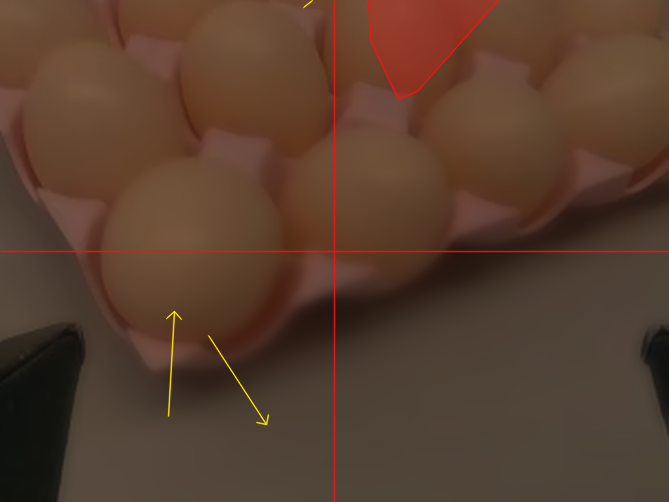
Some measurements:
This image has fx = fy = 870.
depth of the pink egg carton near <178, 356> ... 18.5 centimeters.
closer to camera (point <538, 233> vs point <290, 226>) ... Point <290, 226>.
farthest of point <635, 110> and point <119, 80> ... Point <635, 110>.
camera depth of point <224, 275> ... 18.6 centimeters.
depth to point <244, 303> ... 18.9 centimeters.
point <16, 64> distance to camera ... 22.3 centimeters.
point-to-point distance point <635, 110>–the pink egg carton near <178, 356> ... 14.5 centimeters.
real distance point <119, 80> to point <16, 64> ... 3.4 centimeters.
